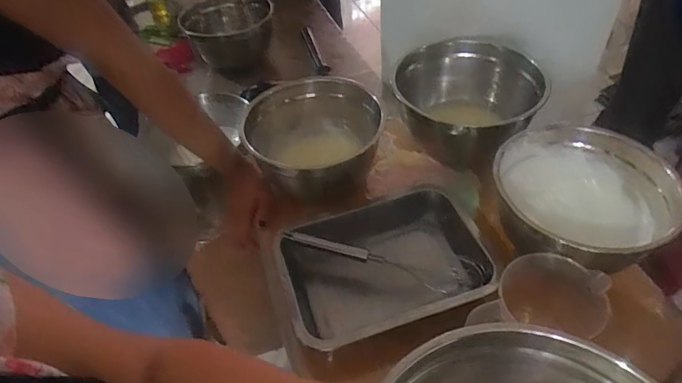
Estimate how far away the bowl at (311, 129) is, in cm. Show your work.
Edge pixels: (240, 134), (381, 134)
Actual size ≈ 22.7 cm
Size in the image = 381 − 240 = 141 px
Focal length ≈ 460 px
Distance = focal length × actual size ÷ size in the image = 460 × 22.7 ÷ 141 = 74.1 cm
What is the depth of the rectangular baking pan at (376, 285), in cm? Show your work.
Edge pixels: (288, 300), (476, 233)
Actual size ≈ 26.8 cm
Size in the image = √((476 − 288)² + (300 − 233)²) = 200 px
Distance = focal length × actual size ÷ size in the image = 460 × 26.8 ÷ 200 = 61.6 cm
